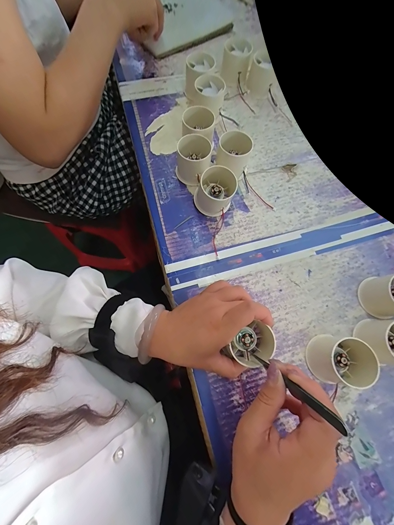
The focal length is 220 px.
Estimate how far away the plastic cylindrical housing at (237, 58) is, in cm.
40.6
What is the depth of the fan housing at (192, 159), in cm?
33.2
